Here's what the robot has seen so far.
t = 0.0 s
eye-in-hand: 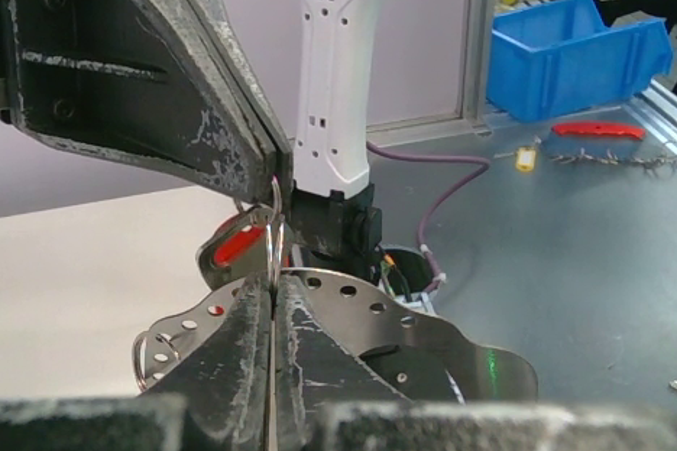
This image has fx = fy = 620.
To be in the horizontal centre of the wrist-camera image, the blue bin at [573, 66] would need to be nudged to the left.
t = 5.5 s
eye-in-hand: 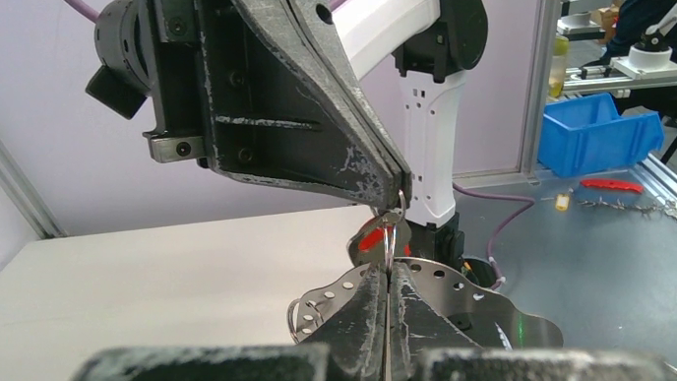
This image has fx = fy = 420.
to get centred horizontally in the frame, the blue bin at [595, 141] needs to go left.
